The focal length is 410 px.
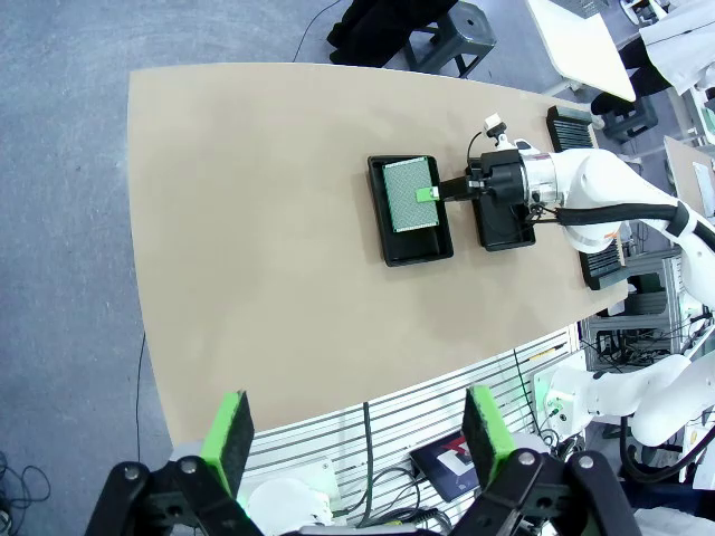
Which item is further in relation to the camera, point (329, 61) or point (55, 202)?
point (329, 61)

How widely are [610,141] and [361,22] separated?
2.469 m

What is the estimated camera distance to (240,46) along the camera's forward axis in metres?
1.474

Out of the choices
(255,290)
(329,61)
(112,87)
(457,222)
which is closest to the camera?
(255,290)

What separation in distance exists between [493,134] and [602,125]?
110.83 inches

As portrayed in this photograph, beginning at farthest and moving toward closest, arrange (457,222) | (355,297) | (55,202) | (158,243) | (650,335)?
(650,335)
(55,202)
(457,222)
(355,297)
(158,243)

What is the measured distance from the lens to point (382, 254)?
67.8cm

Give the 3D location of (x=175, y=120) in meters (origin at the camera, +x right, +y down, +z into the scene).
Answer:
(-0.281, -0.238, 0.549)

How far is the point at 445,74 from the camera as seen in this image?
1.979m

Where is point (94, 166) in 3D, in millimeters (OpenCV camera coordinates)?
(-953, -387, 1207)

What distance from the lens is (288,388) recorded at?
1.932 ft

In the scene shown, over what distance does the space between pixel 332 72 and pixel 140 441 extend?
51.90 inches

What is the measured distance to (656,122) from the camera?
95.10 inches

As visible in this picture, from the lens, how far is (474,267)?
2.494 feet

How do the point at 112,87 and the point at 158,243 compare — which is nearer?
the point at 158,243

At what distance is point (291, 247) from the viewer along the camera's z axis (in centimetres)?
61.2

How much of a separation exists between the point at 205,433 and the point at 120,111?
130.5cm

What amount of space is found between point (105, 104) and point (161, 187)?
109.5 centimetres

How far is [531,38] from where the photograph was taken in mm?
2415

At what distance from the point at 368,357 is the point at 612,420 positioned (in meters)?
2.020

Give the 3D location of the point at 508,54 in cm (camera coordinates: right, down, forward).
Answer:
(99.9, -145.3, 226.3)

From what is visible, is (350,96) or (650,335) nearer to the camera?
(350,96)

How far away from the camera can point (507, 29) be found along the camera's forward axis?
2.310 m
